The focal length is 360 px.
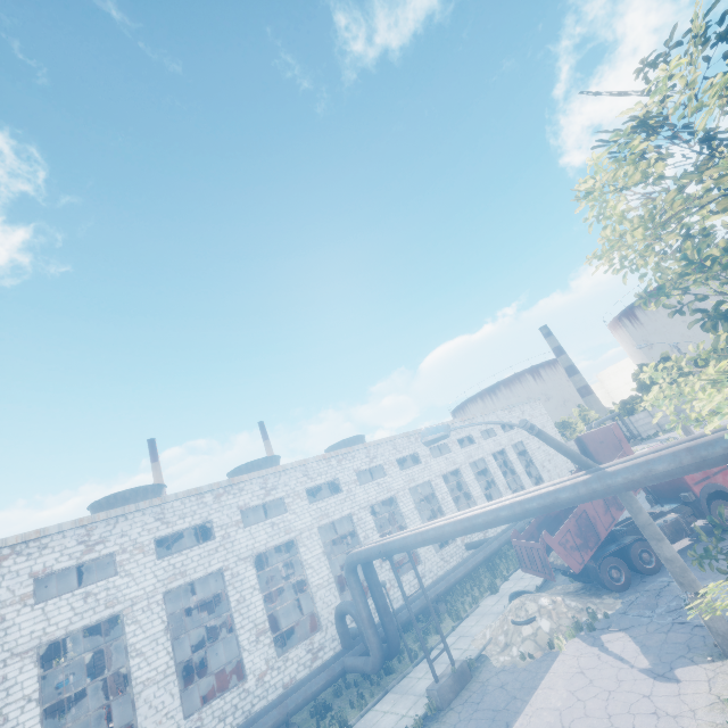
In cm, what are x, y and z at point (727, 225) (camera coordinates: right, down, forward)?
(446, -170, 447)

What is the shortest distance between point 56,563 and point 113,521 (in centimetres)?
245

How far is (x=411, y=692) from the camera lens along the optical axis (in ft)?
46.1

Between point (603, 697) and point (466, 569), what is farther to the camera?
point (466, 569)

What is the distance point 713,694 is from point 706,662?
124cm

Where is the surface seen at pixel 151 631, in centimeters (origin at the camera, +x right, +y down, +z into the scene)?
(-964, 1218, 1655)

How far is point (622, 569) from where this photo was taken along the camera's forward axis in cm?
1481

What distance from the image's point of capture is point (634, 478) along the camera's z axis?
26.3 feet

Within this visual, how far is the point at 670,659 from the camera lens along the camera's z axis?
10070mm

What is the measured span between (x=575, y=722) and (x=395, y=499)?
63.7 ft

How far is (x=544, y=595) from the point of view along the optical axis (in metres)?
15.1

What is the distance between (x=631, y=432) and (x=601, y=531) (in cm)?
4980

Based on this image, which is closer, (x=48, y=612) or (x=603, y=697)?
(x=603, y=697)

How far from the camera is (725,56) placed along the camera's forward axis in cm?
378

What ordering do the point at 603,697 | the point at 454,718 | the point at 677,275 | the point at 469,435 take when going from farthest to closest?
the point at 469,435 → the point at 454,718 → the point at 603,697 → the point at 677,275

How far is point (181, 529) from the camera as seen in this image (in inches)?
757

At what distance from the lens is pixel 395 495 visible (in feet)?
93.6

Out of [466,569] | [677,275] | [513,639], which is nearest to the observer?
[677,275]

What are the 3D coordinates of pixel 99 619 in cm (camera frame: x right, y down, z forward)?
(-1148, 1109, 1580)

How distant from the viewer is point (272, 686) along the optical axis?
1802cm

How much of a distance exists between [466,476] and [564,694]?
2448 centimetres

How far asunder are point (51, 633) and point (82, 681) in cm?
3963

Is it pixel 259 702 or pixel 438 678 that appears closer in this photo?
pixel 438 678
